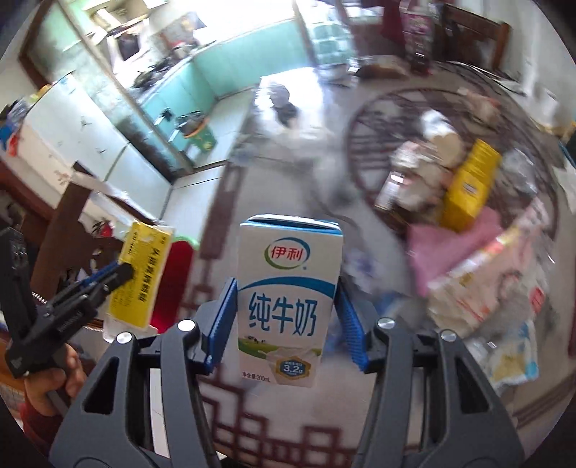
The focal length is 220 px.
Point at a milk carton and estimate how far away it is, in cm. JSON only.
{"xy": [288, 299], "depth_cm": 10.2}
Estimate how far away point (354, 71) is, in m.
0.427
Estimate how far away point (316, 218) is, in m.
0.285
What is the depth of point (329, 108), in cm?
40.2
